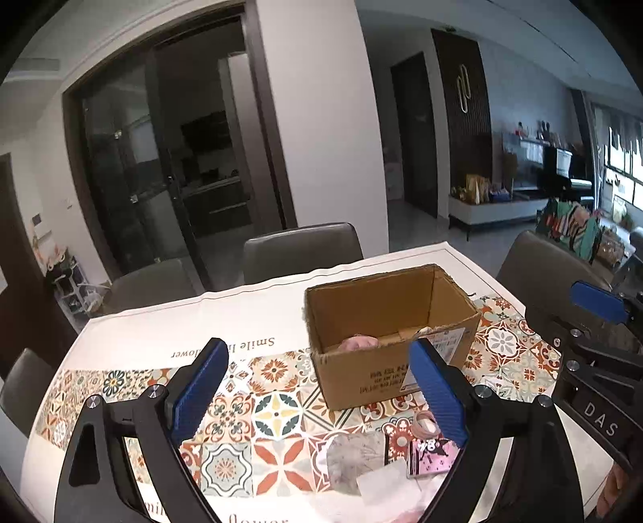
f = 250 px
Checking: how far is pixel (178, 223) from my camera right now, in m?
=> 1.453
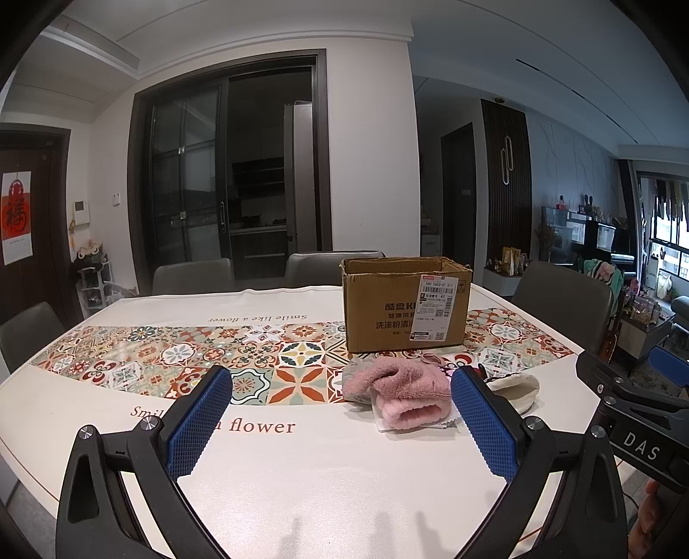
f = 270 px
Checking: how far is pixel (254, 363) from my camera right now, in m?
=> 0.453
